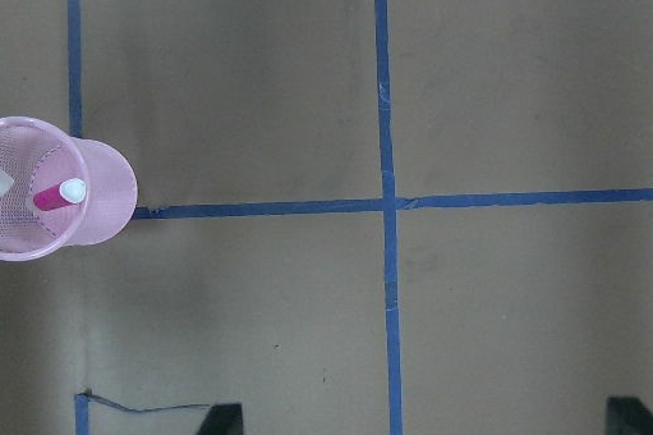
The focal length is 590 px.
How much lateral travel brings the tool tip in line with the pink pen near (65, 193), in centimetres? 19.8 cm left
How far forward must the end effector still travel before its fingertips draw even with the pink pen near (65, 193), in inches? 7.8 in
